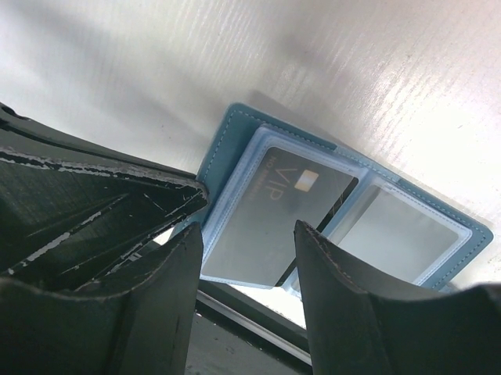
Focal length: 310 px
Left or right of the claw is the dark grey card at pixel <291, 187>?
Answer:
right
